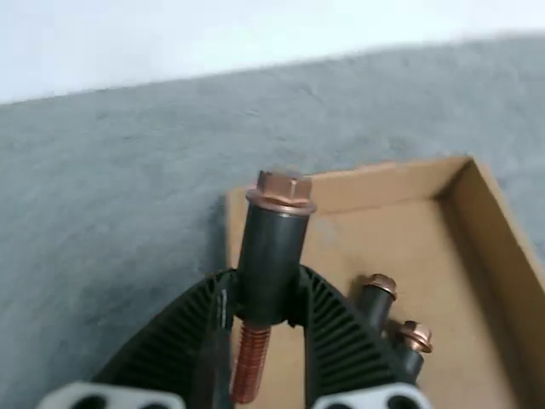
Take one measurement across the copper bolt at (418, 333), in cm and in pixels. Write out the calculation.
Real size ≈ 1.4 cm
Edges: (411, 348), (423, 325)
Size in the image = sqrt((423 - 411)^2 + (348 - 325)^2) = 26 px
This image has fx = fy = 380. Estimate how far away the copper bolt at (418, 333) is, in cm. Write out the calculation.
Distance = focal length * real size / size in the image = 380 * 1.4 / 26 = 20.5 cm
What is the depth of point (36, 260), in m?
0.283
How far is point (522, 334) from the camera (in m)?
0.217
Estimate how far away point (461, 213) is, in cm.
27.0
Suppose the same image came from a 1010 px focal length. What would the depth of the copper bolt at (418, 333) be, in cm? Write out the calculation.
Distance = focal length * real size / size in the image = 1010 * 1.4 / 26 = 54.4 cm
